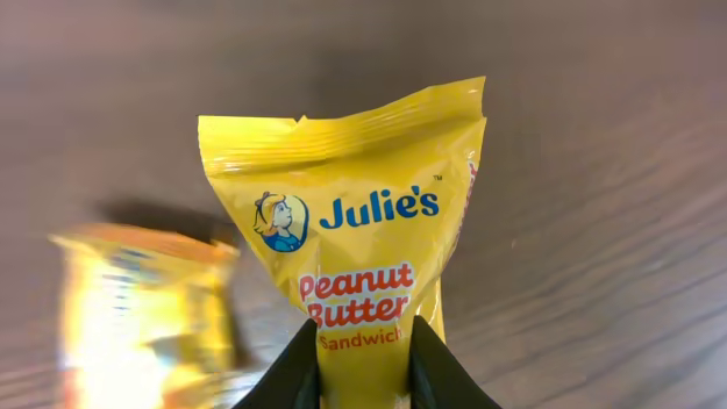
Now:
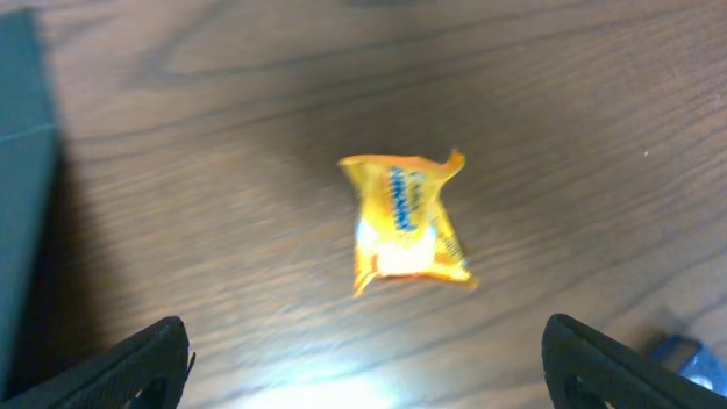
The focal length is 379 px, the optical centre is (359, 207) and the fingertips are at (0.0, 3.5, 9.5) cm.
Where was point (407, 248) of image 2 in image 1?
[124, 384]
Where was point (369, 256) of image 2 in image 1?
[76, 388]
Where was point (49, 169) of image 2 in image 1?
out of view
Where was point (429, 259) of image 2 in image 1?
[153, 404]
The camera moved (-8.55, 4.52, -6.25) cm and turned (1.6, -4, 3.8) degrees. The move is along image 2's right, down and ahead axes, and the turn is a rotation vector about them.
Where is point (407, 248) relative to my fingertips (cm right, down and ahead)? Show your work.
Same point in image 1: (124, 384)
Lens distortion: small
Without the rotation = (124, 384) rotated by (-1.6, 4, -3.8) degrees = (168, 404)
Shift in x = 168 - 407 = -239 px
Pixels from centre = 168 - 359 = -191 px
Depth = (focal length * move right - pixels from centre * move ahead) / shift = (379 * (-8.55) - (-191) * (-6.25)) / (-239) = (-3240.45 - 1193.75) / (-239) = -4434.2 / (-239) = 18.6 cm
Right of the camera = (x - centre x) * depth / focal length = (407 - 359) * 18.6 / 379 = 2.4 cm
Down from the camera = (y - centre y) * depth / focal length = (248 - 207) * 18.6 / 379 = 2.0 cm
Offset = (right, down, depth) - fingertips = (2.4, 2.0, 18.6) - (0.0, 3.5, 9.5) = (2.4, -1.5, 9.1) cm
If I closed now, would that point be between the fingertips? no
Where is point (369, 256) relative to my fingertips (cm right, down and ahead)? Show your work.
Same point in image 1: (76, 388)
Lens distortion: small
Without the rotation = (76, 388) rotated by (-1.6, 4, -3.8) degrees = (124, 409)
Shift in x = 124 - 369 = -245 px
Pixels from centre = 124 - 359 = -235 px
Depth = (focal length * move right - pixels from centre * move ahead) / shift = (379 * (-8.55) - (-235) * (-6.25)) / (-245) = (-3240.45 - 1468.75) / (-245) = -4709.2 / (-245) = 19.2 cm
Right of the camera = (x - centre x) * depth / focal length = (369 - 359) * 19.2 / 379 = 0.5 cm
Down from the camera = (y - centre y) * depth / focal length = (256 - 207) * 19.2 / 379 = 2.5 cm
Offset = (right, down, depth) - fingertips = (0.5, 2.5, 19.2) - (0.0, 3.5, 9.5) = (0.5, -1.0, 9.7) cm
If I closed now, would that point be between the fingertips? no
